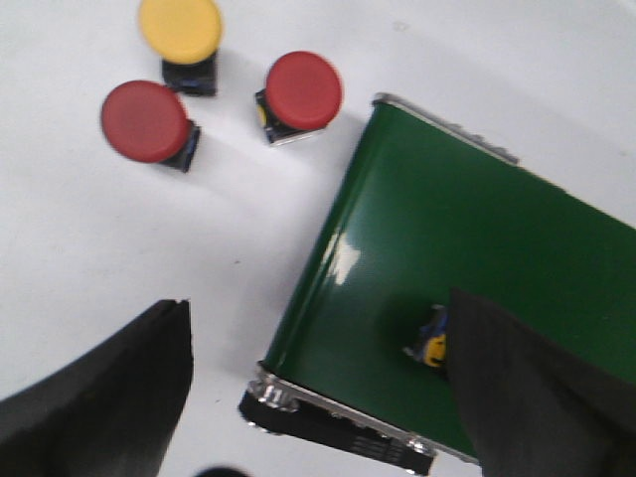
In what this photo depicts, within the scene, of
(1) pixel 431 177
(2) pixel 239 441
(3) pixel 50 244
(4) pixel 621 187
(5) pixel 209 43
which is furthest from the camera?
(4) pixel 621 187

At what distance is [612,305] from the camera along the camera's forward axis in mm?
270

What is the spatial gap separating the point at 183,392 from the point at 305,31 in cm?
26.0

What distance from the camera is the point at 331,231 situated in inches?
9.75

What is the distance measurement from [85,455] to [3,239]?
26.3 cm

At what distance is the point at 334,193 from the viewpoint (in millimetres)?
315

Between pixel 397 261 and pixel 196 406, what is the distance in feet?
0.514

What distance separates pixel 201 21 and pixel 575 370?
0.212m

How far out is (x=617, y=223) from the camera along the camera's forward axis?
10.64 inches

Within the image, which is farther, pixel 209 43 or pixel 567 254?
pixel 567 254

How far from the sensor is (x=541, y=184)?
26.3 cm

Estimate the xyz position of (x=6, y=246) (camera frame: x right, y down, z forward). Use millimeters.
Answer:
(-178, 16, 282)

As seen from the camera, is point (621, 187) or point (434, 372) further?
point (621, 187)

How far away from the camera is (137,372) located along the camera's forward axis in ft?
0.277

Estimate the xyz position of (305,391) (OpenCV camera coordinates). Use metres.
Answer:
(-0.006, 0.084, 0.240)

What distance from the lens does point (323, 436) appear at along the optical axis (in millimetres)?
251

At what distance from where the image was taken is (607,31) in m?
0.352
